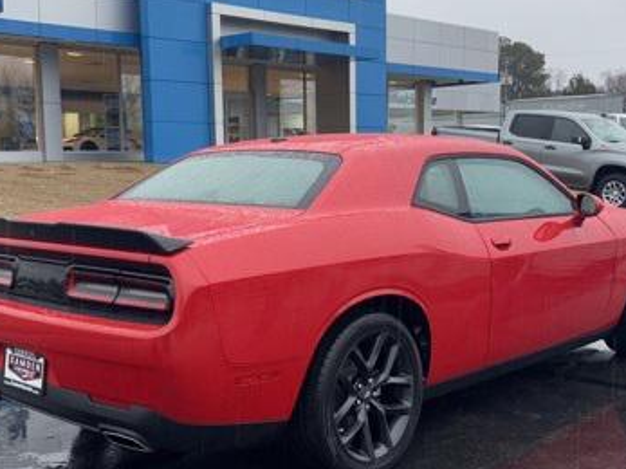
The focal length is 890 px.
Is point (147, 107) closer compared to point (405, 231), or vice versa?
point (405, 231)

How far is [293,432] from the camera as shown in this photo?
3735mm

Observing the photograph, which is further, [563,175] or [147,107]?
[147,107]

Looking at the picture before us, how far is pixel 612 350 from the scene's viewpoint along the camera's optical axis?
6298 millimetres

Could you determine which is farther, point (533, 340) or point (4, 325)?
point (533, 340)

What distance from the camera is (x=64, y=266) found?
3.66m

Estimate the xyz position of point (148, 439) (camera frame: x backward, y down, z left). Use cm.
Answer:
(-338, 78, 62)

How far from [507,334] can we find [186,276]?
81.2 inches

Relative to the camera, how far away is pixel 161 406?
3336 millimetres

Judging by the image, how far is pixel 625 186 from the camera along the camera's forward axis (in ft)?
53.7

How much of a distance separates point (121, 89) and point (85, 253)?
22943 mm

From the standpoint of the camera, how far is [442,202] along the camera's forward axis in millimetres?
4530

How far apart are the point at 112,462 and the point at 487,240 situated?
84.6 inches

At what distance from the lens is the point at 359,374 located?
3.93m

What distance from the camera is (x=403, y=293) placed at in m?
4.03

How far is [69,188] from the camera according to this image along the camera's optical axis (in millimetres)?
16522

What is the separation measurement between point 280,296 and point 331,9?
2492 centimetres

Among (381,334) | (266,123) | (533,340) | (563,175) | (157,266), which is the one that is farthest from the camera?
(266,123)

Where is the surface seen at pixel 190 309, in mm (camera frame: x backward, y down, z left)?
(-3243, 273, 445)

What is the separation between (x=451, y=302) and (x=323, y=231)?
2.79ft

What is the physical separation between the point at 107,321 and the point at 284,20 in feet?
76.7

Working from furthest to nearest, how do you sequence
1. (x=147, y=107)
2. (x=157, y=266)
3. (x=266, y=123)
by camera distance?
(x=266, y=123), (x=147, y=107), (x=157, y=266)

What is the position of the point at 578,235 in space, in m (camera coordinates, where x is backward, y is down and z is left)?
(-5.23, 0.01, -1.55)
